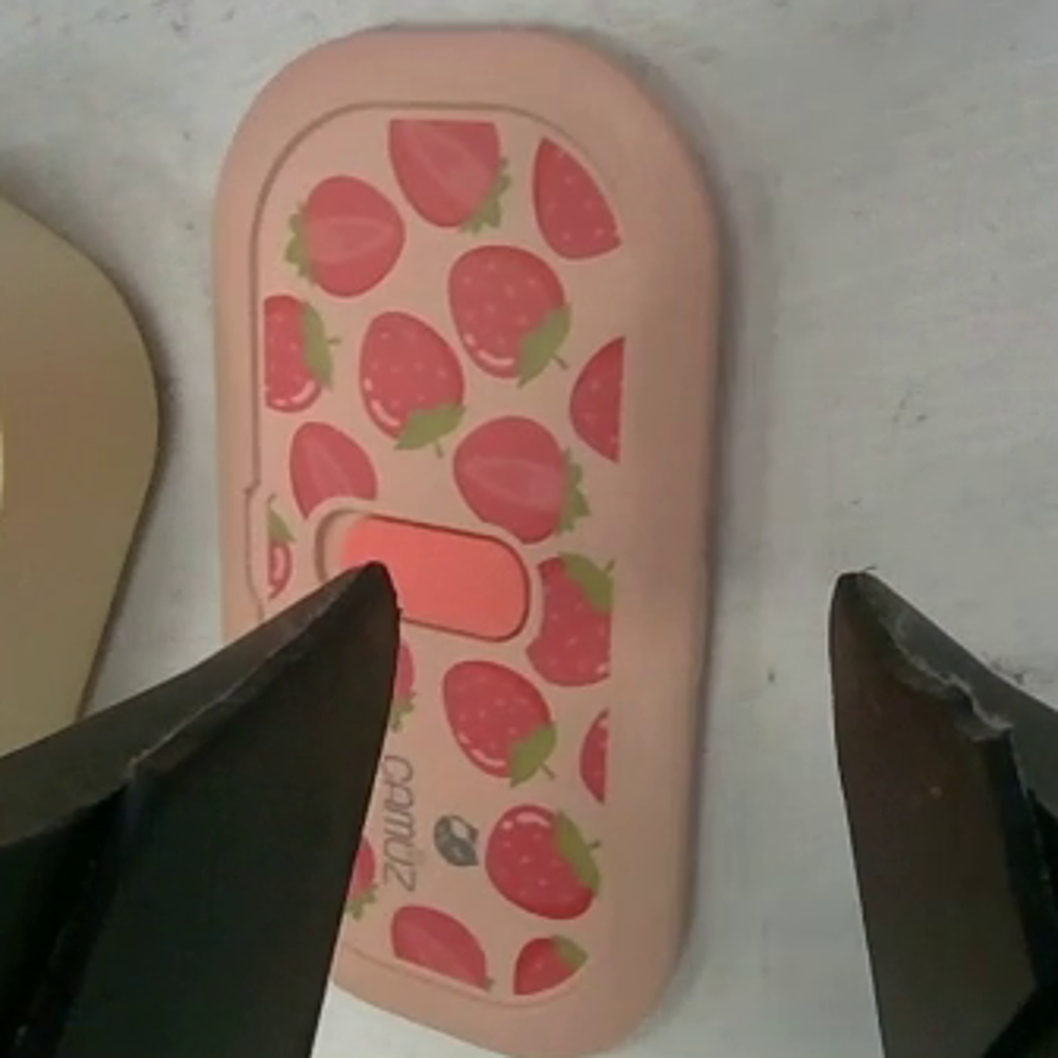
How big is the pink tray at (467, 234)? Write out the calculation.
Actual size ≈ 18.7 cm
Opposite edges: (467, 33), (467, 1037)
Size in pixels = 1037 - 33 = 1004 px
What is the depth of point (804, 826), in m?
0.210
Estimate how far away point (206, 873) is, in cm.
9.0
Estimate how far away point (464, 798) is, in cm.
22.9
